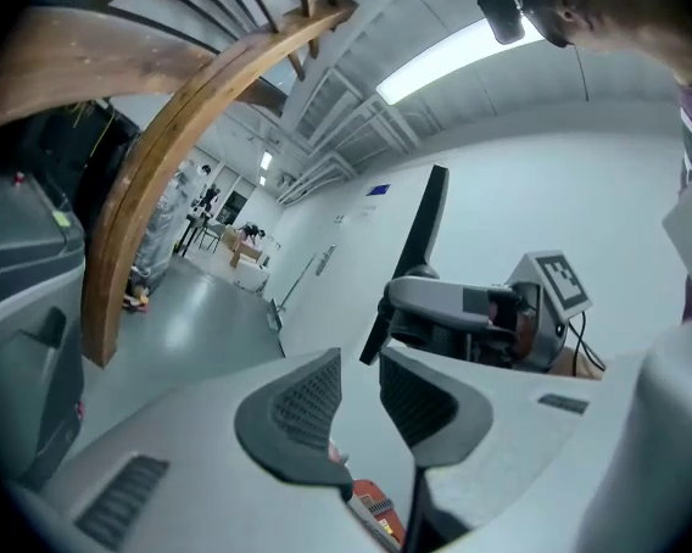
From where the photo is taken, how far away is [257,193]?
14.472ft

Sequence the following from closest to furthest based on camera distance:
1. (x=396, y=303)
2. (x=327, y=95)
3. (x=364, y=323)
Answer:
(x=396, y=303), (x=364, y=323), (x=327, y=95)

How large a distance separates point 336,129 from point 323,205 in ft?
4.02

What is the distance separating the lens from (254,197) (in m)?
4.40

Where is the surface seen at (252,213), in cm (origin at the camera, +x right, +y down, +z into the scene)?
(-248.9, -162.3, 444.7)

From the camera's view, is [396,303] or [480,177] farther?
[480,177]

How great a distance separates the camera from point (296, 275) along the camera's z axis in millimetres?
2259

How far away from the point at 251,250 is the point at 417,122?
4.34m

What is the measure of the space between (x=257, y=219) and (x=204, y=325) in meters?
3.92

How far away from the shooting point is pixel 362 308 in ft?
3.67

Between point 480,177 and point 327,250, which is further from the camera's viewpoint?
point 327,250

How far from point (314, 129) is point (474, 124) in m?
2.19

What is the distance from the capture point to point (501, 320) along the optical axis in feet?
0.36

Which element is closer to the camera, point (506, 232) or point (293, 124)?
point (506, 232)

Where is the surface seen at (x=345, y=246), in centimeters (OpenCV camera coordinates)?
(-0.7, -26.7, 162.1)

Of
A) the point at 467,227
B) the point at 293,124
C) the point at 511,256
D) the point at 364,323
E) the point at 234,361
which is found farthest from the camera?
the point at 293,124

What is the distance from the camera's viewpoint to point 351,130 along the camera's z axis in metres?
1.75

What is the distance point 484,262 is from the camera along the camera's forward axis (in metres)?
0.66

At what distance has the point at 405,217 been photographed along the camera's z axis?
3.834 feet

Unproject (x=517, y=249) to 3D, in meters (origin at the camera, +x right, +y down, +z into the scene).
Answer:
(0.687, -0.099, 0.559)

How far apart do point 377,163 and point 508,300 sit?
233.7 cm

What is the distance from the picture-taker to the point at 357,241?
1.50m

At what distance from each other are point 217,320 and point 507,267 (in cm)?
212.9
